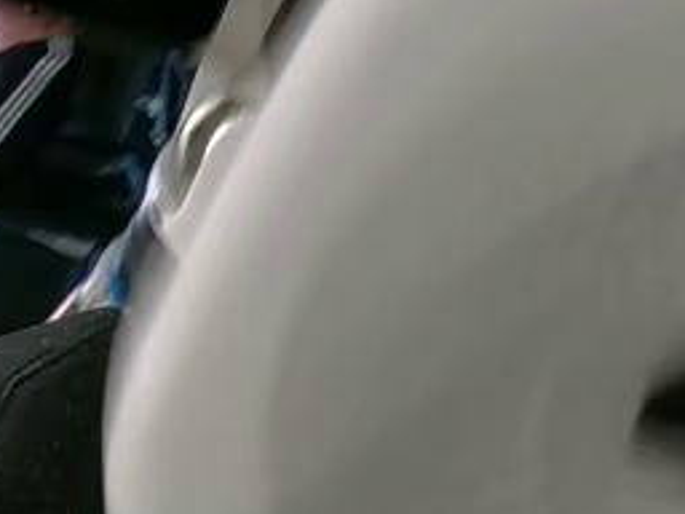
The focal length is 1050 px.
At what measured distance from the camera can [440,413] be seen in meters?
0.060

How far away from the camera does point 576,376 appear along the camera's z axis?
60mm

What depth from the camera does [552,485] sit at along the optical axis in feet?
0.203

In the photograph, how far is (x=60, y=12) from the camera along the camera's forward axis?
165mm

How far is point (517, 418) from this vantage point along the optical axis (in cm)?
6.1

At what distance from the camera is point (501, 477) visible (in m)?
0.061

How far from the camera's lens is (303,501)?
61 millimetres
